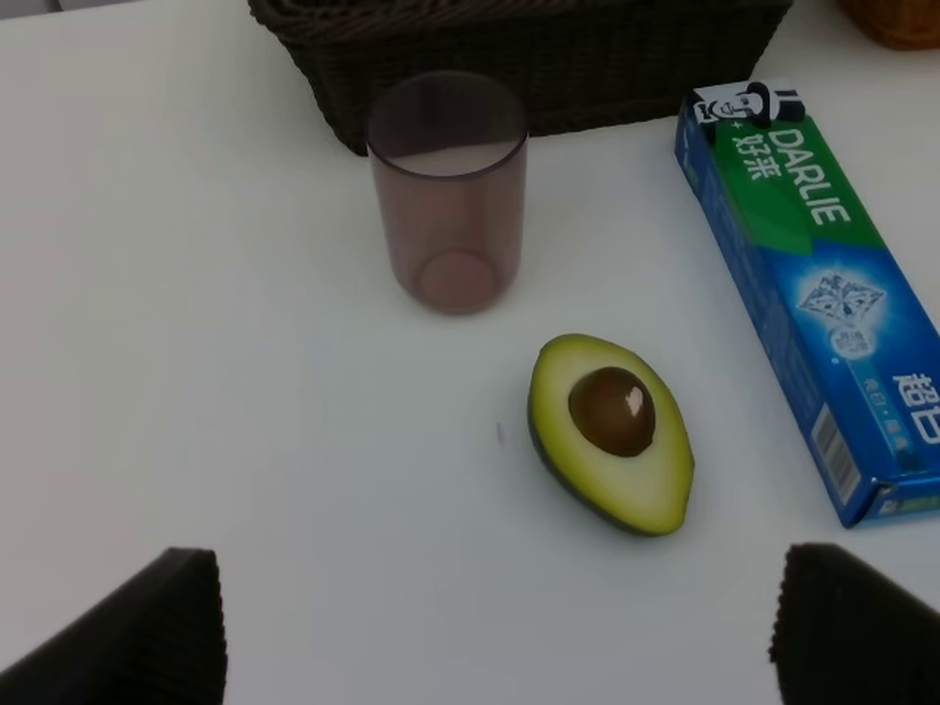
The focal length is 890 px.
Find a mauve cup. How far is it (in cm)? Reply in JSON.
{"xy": [445, 132], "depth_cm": 38.3}
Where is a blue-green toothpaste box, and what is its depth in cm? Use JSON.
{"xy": [843, 326], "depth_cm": 37.3}
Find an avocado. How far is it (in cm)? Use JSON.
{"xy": [605, 419], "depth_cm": 34.6}
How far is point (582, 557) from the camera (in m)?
0.362
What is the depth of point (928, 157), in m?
0.491
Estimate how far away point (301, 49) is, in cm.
41.4
